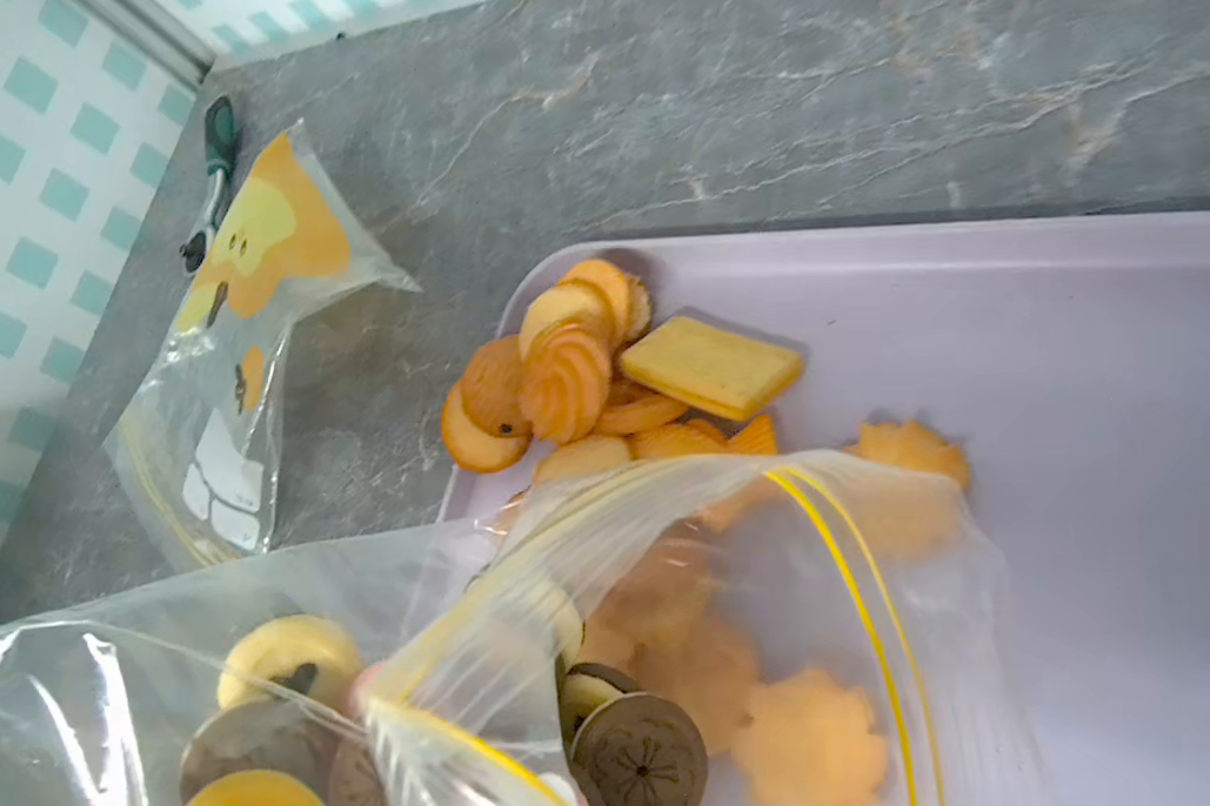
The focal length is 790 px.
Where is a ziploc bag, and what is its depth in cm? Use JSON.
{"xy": [292, 255], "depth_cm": 38.0}
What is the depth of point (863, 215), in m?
0.281
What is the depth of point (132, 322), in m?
0.588
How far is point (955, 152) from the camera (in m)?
0.270
